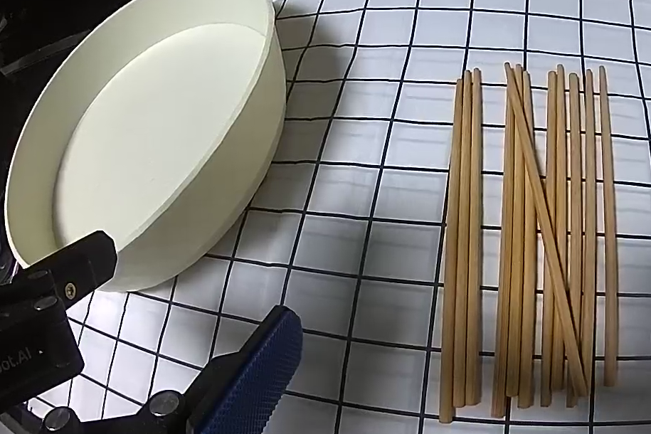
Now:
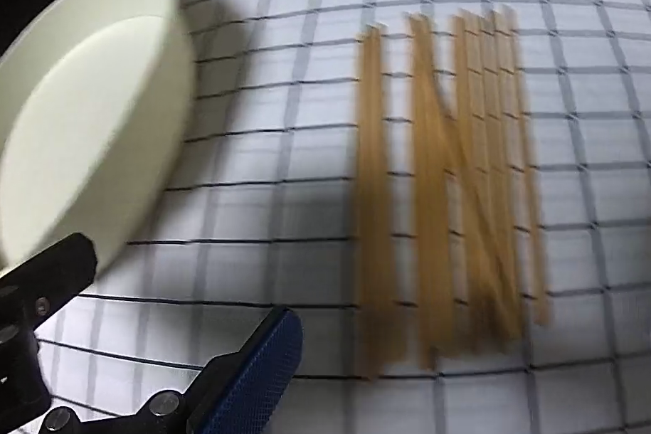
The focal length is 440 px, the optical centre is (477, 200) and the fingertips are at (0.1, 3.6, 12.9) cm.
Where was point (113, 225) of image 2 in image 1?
[195, 236]
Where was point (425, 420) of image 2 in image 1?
out of view
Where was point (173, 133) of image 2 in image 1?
[264, 152]
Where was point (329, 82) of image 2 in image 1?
[424, 123]
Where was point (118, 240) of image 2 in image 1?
[197, 251]
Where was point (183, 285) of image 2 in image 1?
[258, 306]
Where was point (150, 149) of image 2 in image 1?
[241, 165]
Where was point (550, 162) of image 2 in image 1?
[630, 230]
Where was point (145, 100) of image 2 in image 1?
[242, 115]
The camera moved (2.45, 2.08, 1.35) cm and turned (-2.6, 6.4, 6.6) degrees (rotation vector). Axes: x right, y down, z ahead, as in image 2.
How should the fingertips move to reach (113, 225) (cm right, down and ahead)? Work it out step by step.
Match in image 1: (195, 236)
Lens distortion: too large to triangulate
Depth: about 19.7 cm
Right of the camera: about -22.0 cm
Down from the camera: about 1.5 cm
Offset = (right, down, depth) - fingertips = (-22.0, 1.5, 19.7) - (0.1, 3.6, 12.9) = (-22.1, -2.1, 6.8) cm
Would closing now pinch that exact spot? no
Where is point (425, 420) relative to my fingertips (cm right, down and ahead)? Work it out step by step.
Match in image 1: out of view, so can't triangulate
Depth: about 20.1 cm
Right of the camera: about -2.6 cm
Down from the camera: about 11.1 cm
Offset = (right, down, depth) - fingertips = (-2.6, 11.1, 20.1) - (0.1, 3.6, 12.9) = (-2.7, 7.5, 7.2) cm
Would closing now pinch that exact spot? no
